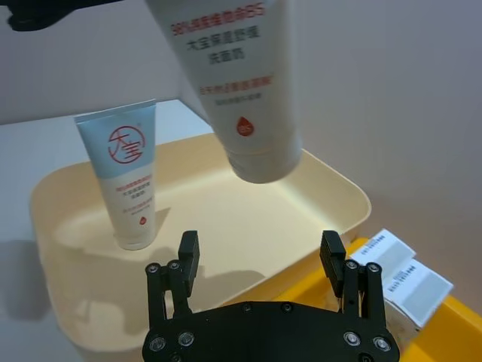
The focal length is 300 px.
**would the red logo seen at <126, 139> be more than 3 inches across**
Nope.

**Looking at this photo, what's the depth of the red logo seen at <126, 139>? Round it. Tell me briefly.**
11 inches.

